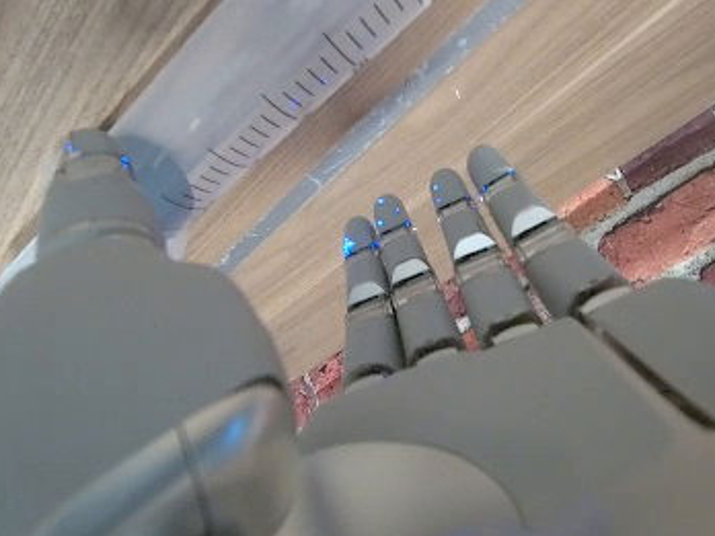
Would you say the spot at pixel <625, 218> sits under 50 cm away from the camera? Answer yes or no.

yes

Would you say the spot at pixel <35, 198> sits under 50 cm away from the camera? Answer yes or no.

yes

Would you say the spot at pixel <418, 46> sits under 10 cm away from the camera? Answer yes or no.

no

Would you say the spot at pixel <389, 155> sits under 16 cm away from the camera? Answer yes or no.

no

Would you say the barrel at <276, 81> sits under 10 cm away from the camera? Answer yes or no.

no

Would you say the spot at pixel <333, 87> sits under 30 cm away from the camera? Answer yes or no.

yes

